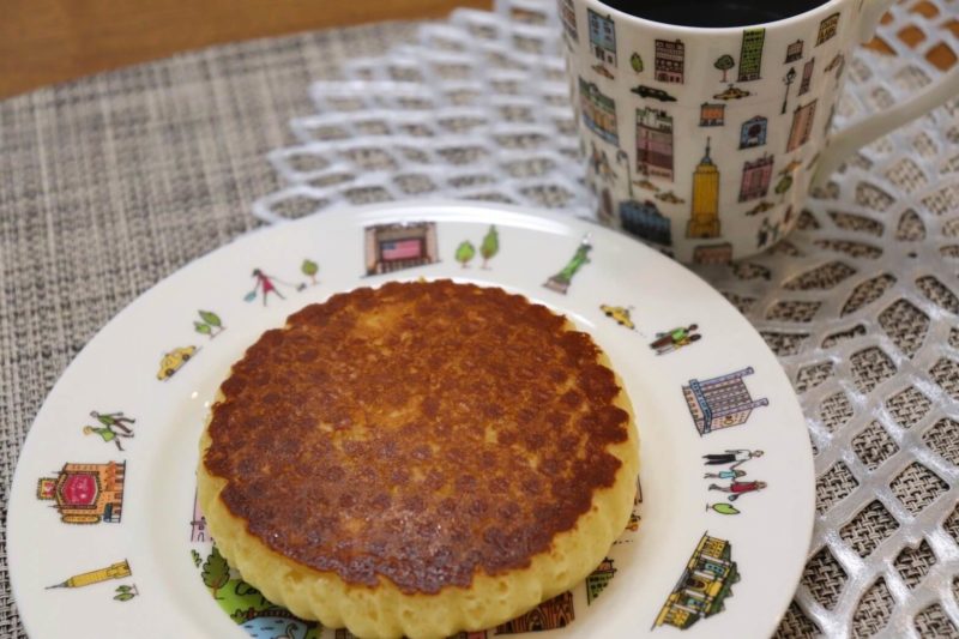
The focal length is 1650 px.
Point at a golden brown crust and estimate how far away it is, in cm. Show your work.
Location: (416, 435)
Edge pixels: (204, 457), (628, 417)
Size in the image = sqrt((628 - 204)**2 + (457 - 417)**2) = 426 px
True size ~ 10.3 cm
Depth = focal length * true size / size in the image = 1650 * 10.3 / 426 = 39.9 cm
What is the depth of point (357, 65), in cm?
57.6
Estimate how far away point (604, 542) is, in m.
0.39
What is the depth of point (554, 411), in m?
0.40
